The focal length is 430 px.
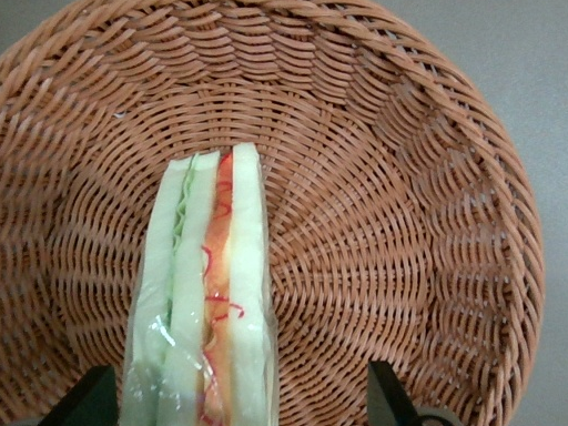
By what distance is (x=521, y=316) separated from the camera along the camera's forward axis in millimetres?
185

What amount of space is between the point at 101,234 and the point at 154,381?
0.398 feet

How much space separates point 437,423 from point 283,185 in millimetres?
149

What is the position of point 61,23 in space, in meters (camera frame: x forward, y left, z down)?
(0.191, 0.095, -0.081)

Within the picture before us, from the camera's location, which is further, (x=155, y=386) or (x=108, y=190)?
(x=108, y=190)

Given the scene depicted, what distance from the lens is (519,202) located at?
18.2 centimetres

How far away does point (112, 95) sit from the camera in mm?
224

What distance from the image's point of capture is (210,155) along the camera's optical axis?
21.4 cm

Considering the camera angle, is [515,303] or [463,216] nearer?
[515,303]

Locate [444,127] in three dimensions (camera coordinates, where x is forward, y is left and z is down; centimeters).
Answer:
(18.9, -7.1, -3.8)

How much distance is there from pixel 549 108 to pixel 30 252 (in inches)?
11.74

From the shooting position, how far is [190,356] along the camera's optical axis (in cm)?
15.0

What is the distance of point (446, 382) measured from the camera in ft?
0.715

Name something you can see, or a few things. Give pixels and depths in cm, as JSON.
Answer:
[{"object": "sandwich", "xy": [210, 326], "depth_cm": 15.8}]

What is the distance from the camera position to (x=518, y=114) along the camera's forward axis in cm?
23.6

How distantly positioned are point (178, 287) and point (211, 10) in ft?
0.394

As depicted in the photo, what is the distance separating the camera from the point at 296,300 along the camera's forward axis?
0.791ft

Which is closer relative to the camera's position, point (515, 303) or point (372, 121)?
point (515, 303)
